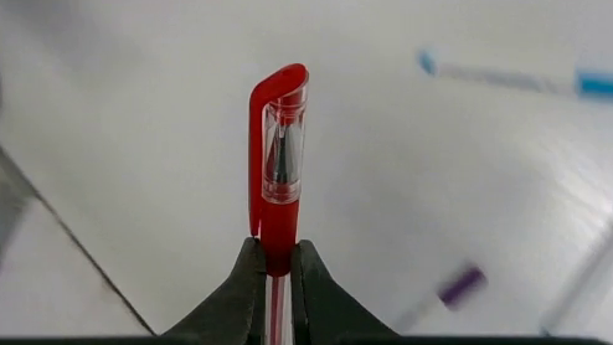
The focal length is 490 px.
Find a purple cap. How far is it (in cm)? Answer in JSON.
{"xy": [472, 278], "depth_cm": 31.0}
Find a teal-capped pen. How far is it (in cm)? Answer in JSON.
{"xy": [573, 305], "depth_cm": 28.6}
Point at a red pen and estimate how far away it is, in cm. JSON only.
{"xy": [278, 97], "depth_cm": 10.5}
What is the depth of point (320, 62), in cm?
35.8
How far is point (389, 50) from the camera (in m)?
0.336
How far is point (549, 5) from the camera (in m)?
0.294
